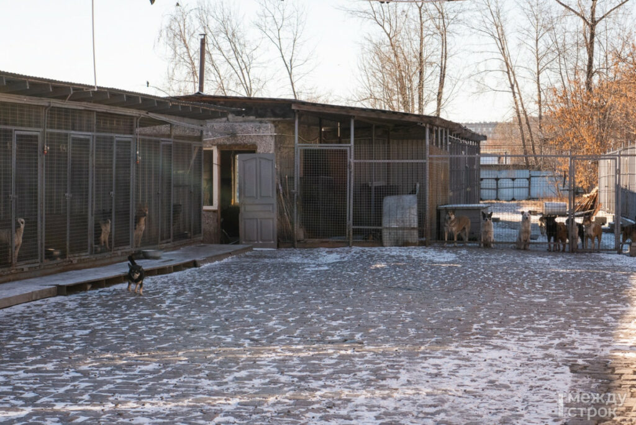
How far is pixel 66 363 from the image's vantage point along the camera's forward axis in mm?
7164

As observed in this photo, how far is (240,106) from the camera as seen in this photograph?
20.2 m

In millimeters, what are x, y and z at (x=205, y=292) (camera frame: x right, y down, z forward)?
(-1853, 1319, 12062)

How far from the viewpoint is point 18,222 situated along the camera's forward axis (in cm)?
1225

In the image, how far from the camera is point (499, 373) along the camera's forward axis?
267 inches

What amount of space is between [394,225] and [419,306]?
932cm

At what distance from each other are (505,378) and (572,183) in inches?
496

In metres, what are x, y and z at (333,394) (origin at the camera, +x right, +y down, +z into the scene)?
(0.13, 1.53, 6.16)

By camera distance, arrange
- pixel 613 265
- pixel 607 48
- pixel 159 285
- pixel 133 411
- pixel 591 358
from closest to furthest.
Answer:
1. pixel 133 411
2. pixel 591 358
3. pixel 159 285
4. pixel 613 265
5. pixel 607 48

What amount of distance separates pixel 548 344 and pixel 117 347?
15.5 feet

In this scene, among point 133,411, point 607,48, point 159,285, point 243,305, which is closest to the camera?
point 133,411

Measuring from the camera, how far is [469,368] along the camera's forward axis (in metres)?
6.96

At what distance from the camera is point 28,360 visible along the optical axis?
7.28 meters

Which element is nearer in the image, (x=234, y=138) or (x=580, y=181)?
(x=234, y=138)

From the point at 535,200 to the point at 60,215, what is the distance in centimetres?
3424

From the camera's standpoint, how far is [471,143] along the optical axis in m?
36.6

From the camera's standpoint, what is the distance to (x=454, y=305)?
35.2ft

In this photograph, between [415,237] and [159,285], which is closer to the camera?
[159,285]

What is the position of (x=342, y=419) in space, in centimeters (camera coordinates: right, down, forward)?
(18, 156, 549)

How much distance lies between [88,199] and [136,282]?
3.33m

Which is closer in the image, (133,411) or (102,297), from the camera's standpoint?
(133,411)

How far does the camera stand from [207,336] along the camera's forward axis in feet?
28.0

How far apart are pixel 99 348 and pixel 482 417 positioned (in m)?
4.27
